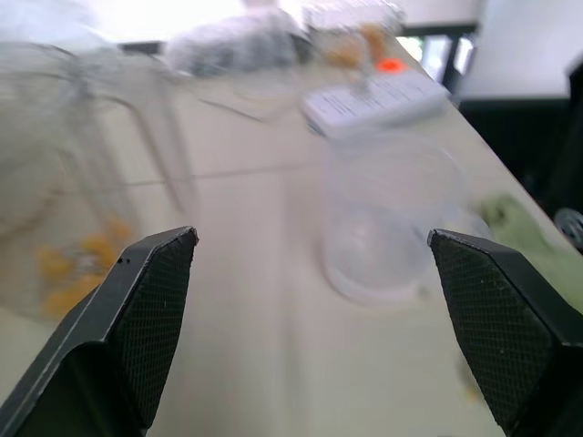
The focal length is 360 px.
Input: If I'm looking through this camera, how far away is point <313, 284>?
Output: 29.7 cm
Input: At what distance from the camera does point <86, 308> appear?
Output: 6.1 cm
Input: Point <325, 61> is how far from the camera?
Output: 57.4 cm
Input: Quick one: depth of point <308, 33>?
Output: 58.5 cm
Input: Could you estimate how far point <107, 294> is from the camera?
Output: 6.3 cm
Input: Point <150, 333> and point <553, 246>: which is further from the camera?
Output: point <553, 246>
